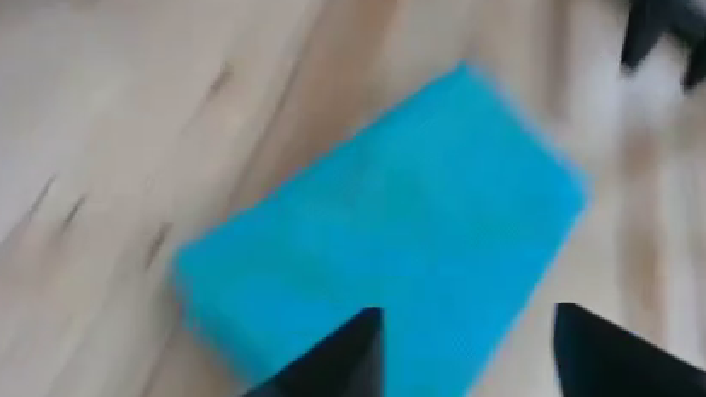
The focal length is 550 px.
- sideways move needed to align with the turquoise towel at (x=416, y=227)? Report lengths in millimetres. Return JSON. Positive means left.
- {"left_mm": 10}
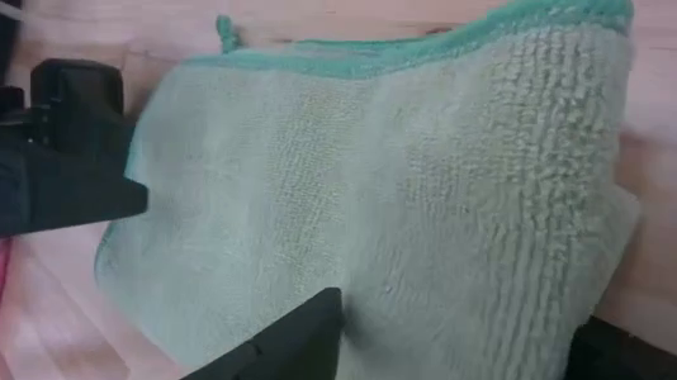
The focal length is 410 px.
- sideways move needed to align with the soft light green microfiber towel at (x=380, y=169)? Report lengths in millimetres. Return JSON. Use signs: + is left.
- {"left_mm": 12}
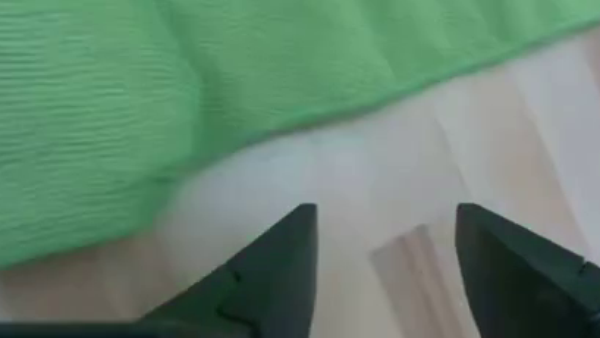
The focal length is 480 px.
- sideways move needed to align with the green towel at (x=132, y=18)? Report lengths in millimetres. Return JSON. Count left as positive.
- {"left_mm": 69}
